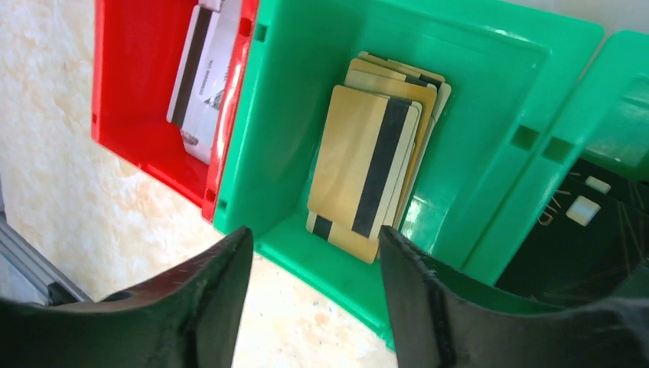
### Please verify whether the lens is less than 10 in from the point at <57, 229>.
nope

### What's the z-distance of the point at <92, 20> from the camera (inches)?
12.7

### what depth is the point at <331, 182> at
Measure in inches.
8.5

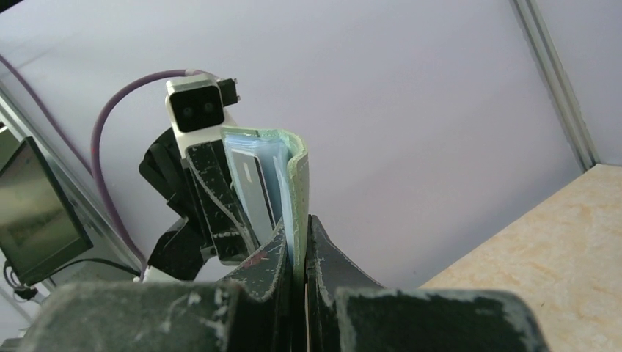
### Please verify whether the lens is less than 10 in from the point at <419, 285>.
nope

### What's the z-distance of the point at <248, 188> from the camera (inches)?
6.4

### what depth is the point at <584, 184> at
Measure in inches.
28.2

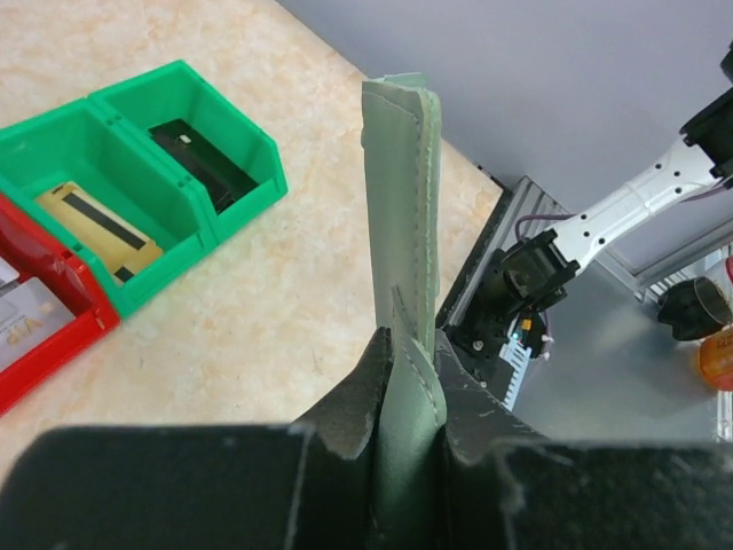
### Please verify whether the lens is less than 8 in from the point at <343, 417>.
yep

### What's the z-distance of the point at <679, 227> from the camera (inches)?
31.3

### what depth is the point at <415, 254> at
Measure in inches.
3.8

